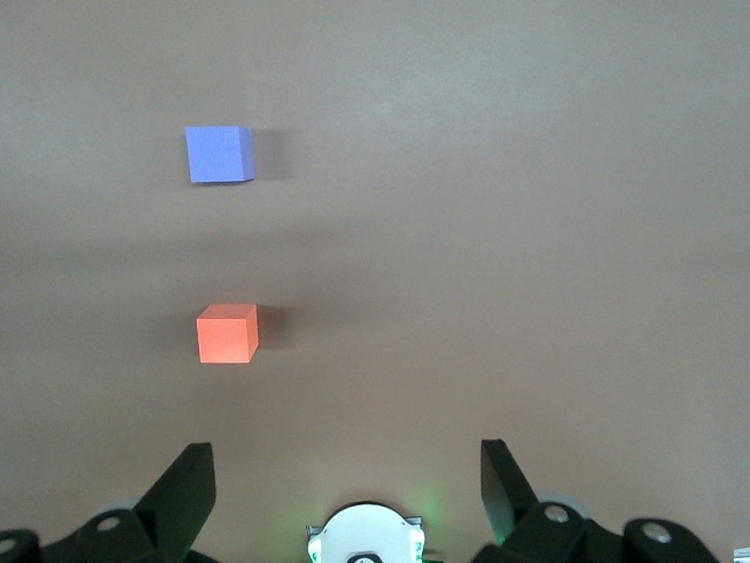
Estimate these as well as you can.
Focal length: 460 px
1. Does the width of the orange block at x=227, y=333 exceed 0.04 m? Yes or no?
yes
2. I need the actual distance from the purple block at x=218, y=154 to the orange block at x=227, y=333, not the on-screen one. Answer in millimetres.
216 mm
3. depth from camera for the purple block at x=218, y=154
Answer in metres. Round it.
0.51 m
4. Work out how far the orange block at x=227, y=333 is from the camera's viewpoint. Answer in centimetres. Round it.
57 cm
